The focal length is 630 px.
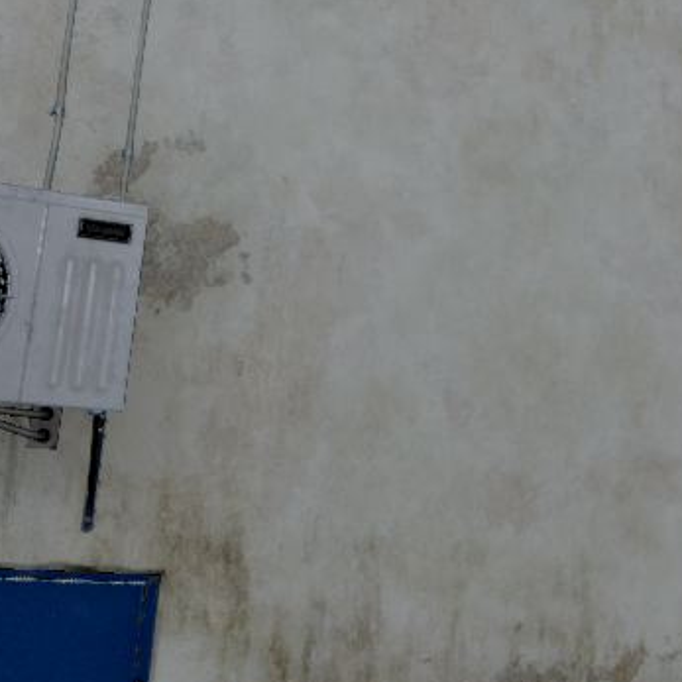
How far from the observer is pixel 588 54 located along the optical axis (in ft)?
8.37

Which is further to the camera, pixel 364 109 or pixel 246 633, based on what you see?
pixel 364 109

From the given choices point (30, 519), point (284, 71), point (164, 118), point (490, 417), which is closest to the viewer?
point (30, 519)

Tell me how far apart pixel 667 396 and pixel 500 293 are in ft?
2.57

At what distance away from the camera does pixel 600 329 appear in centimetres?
250

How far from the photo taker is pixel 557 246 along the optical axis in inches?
96.8

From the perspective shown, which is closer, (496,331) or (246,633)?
(246,633)

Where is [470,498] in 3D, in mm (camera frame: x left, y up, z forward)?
(-436, -539, 2295)

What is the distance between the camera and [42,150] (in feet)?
6.16

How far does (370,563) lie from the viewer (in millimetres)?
2167

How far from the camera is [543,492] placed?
2.39m

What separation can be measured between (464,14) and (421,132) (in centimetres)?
52

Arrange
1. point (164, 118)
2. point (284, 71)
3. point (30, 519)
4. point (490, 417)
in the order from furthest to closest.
point (490, 417)
point (284, 71)
point (164, 118)
point (30, 519)

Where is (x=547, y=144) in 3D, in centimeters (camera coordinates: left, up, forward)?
(-77, 76, 247)

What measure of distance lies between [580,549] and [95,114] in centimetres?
227

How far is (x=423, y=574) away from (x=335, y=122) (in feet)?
5.21

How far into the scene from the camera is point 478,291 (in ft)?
7.69

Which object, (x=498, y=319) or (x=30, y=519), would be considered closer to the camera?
(x=30, y=519)

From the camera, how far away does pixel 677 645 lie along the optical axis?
2.53 m

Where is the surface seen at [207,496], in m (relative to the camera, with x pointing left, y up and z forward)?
(0.43, -0.49, 2.00)

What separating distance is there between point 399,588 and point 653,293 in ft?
4.85

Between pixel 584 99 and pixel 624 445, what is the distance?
1334 mm

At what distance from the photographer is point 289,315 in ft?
6.94
